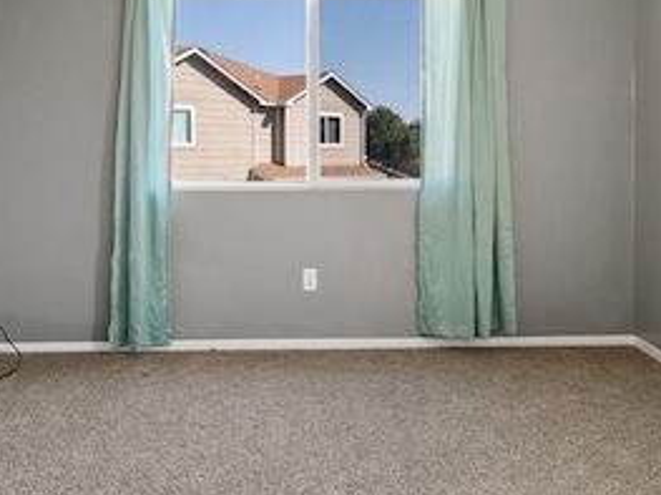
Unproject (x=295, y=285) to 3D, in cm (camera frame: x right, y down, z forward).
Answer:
(-19, 18, 426)

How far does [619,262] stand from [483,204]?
0.84m

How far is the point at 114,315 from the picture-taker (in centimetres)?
412

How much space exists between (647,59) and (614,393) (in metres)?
1.73

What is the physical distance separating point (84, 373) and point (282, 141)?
61.2 inches

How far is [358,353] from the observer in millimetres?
4173

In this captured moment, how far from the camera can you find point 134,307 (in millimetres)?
4109

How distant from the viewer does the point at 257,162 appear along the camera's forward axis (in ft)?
14.1

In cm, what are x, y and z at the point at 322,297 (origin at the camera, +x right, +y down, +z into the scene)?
(-4, 25, 428)

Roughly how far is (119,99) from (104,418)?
1.65 m

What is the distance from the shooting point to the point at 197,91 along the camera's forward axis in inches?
169

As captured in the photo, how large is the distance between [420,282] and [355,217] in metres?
0.49

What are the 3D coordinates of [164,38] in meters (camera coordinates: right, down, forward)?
(-0.86, -1.10, 3.99)

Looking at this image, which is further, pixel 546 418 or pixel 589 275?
pixel 589 275

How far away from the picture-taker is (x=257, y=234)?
13.9 ft

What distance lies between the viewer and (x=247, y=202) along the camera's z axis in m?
4.22

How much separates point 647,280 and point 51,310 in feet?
10.3

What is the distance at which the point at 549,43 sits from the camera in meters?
4.12

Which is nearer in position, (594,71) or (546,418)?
(546,418)

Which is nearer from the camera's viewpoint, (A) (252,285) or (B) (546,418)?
(B) (546,418)

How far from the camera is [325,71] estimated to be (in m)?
4.23
